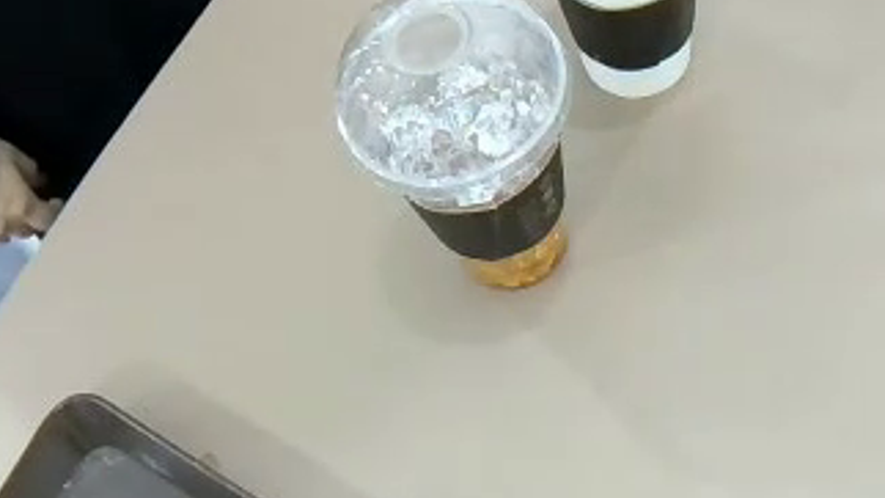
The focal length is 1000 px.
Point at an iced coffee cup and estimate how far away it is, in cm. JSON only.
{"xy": [454, 72], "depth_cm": 36.4}
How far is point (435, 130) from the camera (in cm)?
36.3
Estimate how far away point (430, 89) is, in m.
0.36
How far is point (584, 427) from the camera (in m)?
0.47
